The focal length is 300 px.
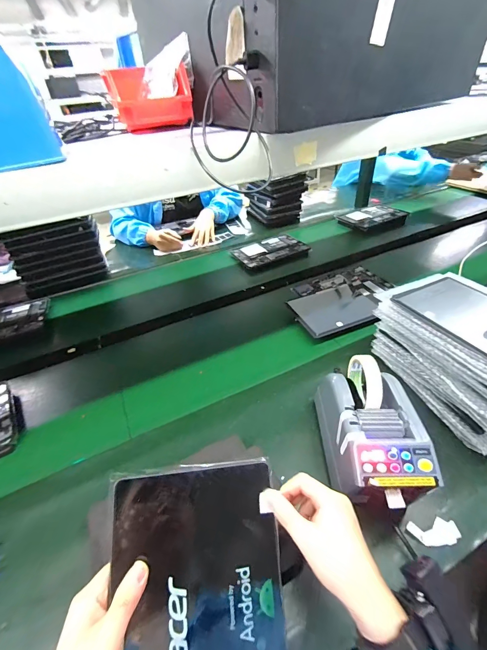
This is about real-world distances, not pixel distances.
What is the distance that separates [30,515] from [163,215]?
1167mm

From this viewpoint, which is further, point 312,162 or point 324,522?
point 312,162

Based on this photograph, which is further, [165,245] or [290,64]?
[165,245]

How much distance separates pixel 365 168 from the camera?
4.134ft

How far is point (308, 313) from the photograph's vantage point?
777 millimetres

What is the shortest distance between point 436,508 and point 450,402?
7.09 inches

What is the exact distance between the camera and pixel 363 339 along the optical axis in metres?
0.707

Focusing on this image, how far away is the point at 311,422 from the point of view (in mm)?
571

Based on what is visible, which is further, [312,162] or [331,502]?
[312,162]

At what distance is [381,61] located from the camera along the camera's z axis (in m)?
0.371

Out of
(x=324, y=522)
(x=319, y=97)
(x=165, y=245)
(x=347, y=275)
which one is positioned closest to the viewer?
(x=324, y=522)

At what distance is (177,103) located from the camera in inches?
17.04

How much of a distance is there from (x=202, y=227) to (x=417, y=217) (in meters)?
1.112

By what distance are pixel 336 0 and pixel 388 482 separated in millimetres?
539

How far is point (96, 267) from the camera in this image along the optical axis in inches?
40.47

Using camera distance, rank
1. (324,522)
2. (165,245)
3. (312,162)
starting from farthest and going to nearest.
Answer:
(165,245) → (312,162) → (324,522)

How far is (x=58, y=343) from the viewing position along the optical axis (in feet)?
2.881

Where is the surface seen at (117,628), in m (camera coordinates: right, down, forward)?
(-0.109, 0.263, 0.262)

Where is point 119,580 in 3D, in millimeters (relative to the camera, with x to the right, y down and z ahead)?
(-117, 241, 285)

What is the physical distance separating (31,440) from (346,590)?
0.597 meters

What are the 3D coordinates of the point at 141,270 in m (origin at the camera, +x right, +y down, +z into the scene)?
(-0.376, -0.199, 1.116)

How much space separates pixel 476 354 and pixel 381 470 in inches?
9.62

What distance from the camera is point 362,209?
1317 mm
